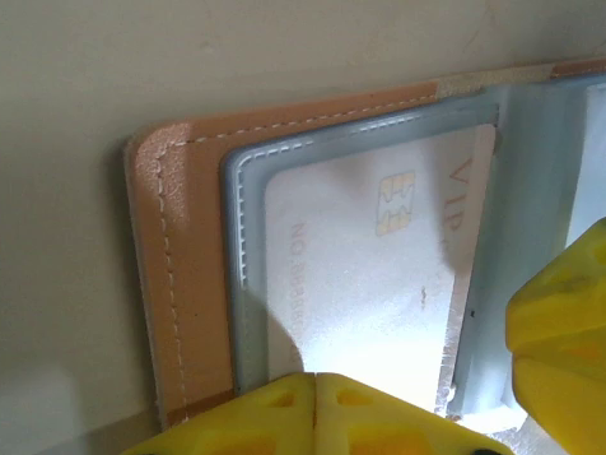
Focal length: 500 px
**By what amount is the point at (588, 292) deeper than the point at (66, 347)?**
~3.6 centimetres

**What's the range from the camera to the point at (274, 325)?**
~8.2 centimetres

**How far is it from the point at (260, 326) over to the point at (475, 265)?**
~5.6 centimetres

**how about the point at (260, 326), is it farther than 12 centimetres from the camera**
nope

